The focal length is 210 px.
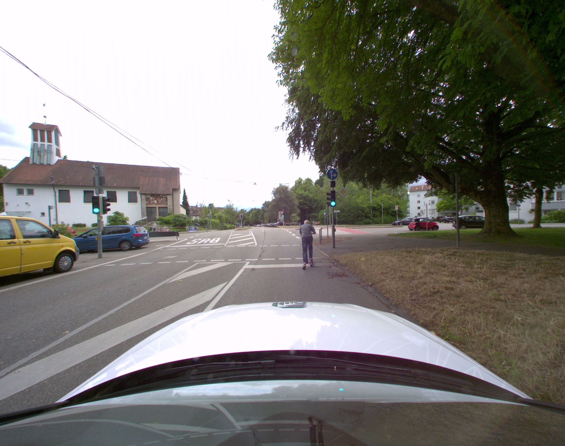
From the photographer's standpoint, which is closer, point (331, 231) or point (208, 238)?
point (208, 238)

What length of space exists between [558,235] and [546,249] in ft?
19.8

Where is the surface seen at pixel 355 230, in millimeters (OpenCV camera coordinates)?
(8604, 1102, 26299)

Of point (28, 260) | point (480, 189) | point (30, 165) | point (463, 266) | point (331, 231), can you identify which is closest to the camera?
point (463, 266)

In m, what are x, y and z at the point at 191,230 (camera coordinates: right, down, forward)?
(-15.27, 1.30, 33.79)

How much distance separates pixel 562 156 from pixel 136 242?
2413 centimetres

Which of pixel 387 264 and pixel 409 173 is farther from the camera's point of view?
pixel 409 173

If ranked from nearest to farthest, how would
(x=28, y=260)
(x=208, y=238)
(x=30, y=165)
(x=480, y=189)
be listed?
(x=28, y=260) → (x=480, y=189) → (x=208, y=238) → (x=30, y=165)

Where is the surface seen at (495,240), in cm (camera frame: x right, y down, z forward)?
(990, 86, 1003)

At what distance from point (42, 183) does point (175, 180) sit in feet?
65.8

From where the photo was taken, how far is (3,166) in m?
55.2

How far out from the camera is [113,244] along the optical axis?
13.1 m

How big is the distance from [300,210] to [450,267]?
5872 centimetres

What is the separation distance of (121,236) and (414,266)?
15.5m

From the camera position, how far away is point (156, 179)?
4483 centimetres

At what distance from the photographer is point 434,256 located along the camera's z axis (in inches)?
250

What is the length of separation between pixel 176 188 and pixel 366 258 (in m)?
45.9

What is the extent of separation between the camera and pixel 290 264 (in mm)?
7562

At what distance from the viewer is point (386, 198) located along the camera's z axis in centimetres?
4267

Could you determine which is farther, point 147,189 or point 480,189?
point 147,189

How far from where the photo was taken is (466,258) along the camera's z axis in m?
5.78

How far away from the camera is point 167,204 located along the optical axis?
4203cm

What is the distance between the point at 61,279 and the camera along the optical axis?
20.6 ft
